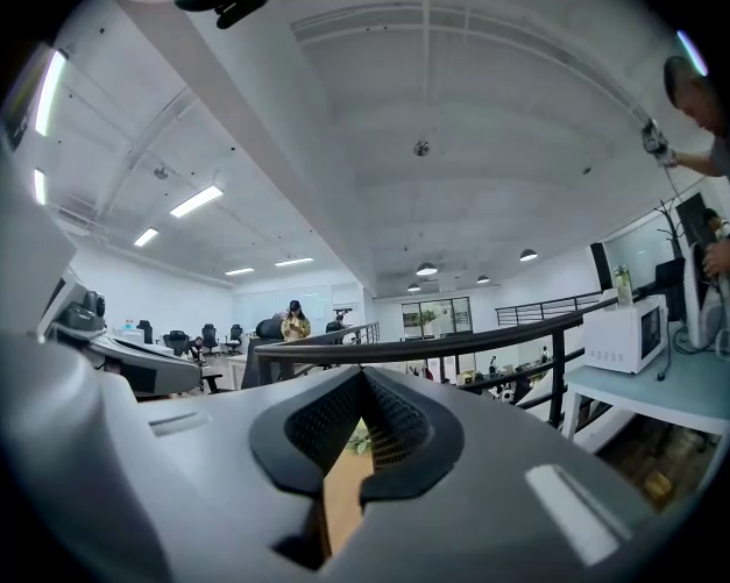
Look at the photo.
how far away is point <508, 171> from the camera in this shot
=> Roughly 253 centimetres from the viewpoint.
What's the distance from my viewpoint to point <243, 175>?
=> It's roughly 244 centimetres from the lens.
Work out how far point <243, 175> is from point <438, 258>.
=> roughly 694 centimetres
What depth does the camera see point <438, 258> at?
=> That's 691 centimetres.
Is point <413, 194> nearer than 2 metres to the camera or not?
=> No
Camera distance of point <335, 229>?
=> Looks like 205 centimetres.
